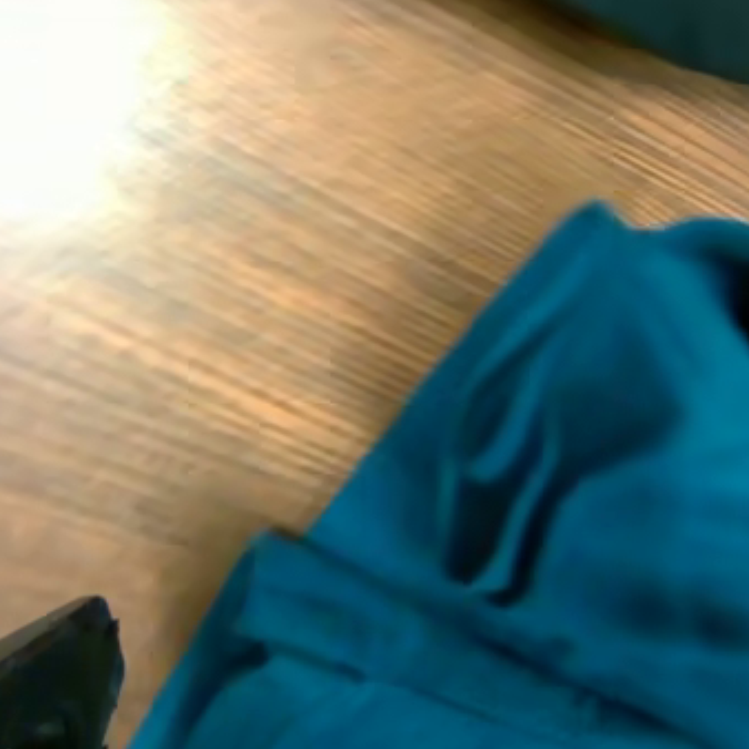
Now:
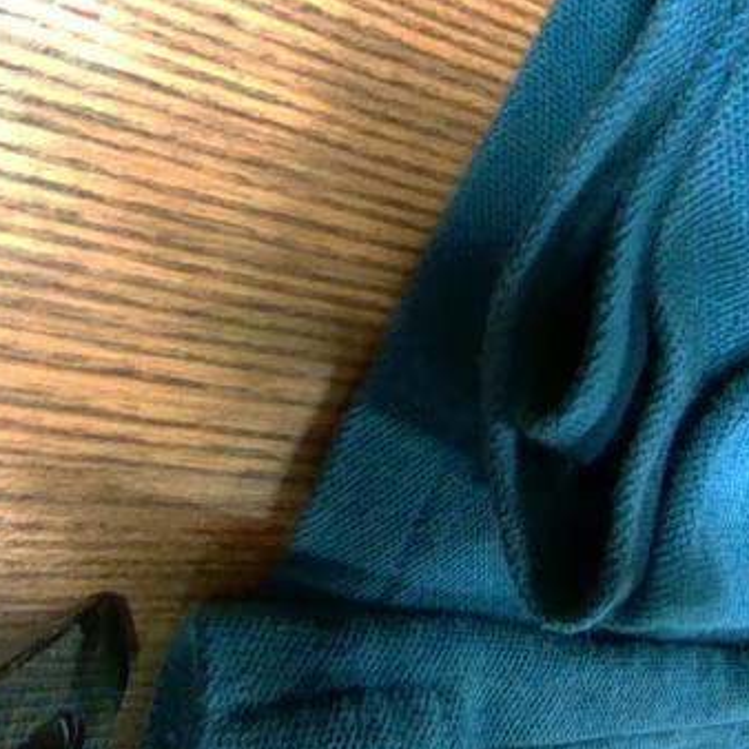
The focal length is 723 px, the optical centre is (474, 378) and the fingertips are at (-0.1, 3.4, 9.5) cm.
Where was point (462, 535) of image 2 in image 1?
[412, 533]
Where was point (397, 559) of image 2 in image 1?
[376, 538]
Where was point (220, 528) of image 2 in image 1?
[284, 496]
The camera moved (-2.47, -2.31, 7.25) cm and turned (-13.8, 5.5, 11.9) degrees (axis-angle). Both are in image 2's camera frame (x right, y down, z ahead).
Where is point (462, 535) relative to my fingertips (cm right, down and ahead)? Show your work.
In image 1: (412, 533)
Lens distortion: small
With the camera's turn undone = (412, 533) rotated by (13.8, -5.5, -11.9) degrees = (359, 375)
Parallax in y = 375 − 535 = -160 px
Pixels from centre = 375 − 378 = -3 px
Depth = (focal length × move down − pixels from centre × move ahead) ÷ parallax = (723 × (-2.31) − (-3) × 7.25) ÷ (-160) = (-1670.13 − (-21.75)) ÷ (-160) = -1648.38 ÷ (-160) = 10.3 cm
Right of the camera = (x − centre x) × depth ÷ focal length = (462 − 474) × 10.3 ÷ 723 = -0.2 cm
Down from the camera = (y − centre y) × depth ÷ focal length = (535 − 378) × 10.3 ÷ 723 = 2.2 cm
Offset = (right, down, depth) − fingertips = (-0.2, 2.2, 10.3) − (-0.1, 3.4, 9.5) = (-0.1, -1.2, 0.8) cm
Between the fingers? maybe
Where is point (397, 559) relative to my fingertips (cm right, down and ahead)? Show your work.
In image 1: (376, 538)
Lens distortion: small
With the camera's turn undone = (376, 538) rotated by (13.8, -5.5, -11.9) degrees = (325, 387)
Parallax in y = 387 − 559 = -172 px
Pixels from centre = 387 − 378 = 9 px
Depth = (focal length × move down − pixels from centre × move ahead) ÷ parallax = (723 × (-2.31) − 9 × 7.25) ÷ (-172) = (-1670.13 − 65.25) ÷ (-172) = -1735.38 ÷ (-172) = 10.1 cm
Right of the camera = (x − centre x) × depth ÷ focal length = (397 − 474) × 10.1 ÷ 723 = -1.1 cm
Down from the camera = (y − centre y) × depth ÷ focal length = (559 − 378) × 10.1 ÷ 723 = 2.5 cm
Offset = (right, down, depth) − fingertips = (-1.1, 2.5, 10.1) − (-0.1, 3.4, 9.5) = (-1.0, -0.9, 0.6) cm
Between the fingers? maybe
